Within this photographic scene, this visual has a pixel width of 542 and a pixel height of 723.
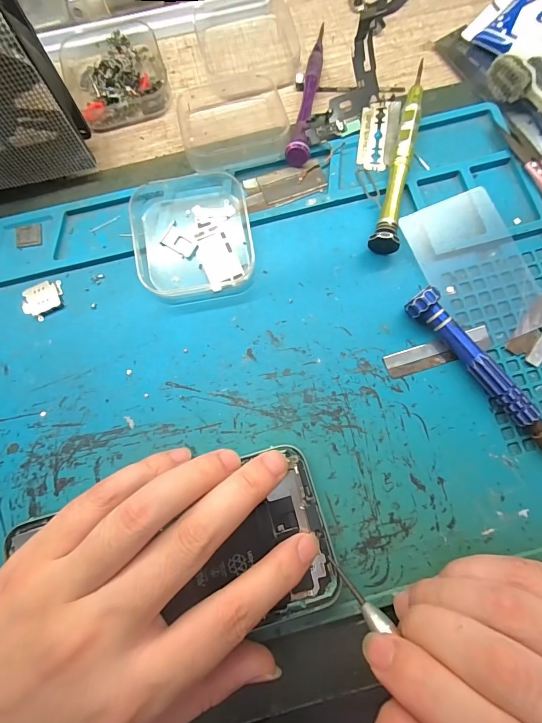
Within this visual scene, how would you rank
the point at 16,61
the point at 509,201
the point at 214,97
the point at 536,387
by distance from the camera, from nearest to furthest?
the point at 16,61 < the point at 536,387 < the point at 509,201 < the point at 214,97

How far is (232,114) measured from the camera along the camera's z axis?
229 mm

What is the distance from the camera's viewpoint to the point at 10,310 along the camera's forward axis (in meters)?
0.20

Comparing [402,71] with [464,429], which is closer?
[464,429]

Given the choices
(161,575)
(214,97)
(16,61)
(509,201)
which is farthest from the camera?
(214,97)

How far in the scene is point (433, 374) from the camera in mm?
187

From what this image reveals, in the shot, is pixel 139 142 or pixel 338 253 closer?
pixel 338 253

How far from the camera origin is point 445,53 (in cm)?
23.3

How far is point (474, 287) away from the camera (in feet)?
0.65

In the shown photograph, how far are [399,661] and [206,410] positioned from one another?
0.421 ft

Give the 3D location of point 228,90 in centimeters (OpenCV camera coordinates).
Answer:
(-2.7, -16.9, 22.1)

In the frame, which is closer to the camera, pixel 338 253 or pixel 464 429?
pixel 464 429

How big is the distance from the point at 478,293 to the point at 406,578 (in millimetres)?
152

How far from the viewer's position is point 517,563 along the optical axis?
0.458 feet

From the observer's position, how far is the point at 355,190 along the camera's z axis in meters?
0.21

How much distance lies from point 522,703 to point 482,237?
0.652 ft

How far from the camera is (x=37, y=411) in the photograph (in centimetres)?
18.9

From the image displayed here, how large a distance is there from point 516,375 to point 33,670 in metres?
0.24

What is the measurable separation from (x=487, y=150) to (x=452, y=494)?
199 millimetres

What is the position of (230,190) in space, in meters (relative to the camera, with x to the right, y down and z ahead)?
(-0.023, -0.098, 0.204)

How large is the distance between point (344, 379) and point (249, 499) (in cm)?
7.8

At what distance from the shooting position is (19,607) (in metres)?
0.13

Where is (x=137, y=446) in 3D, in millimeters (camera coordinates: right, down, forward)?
(-69, 44, 183)
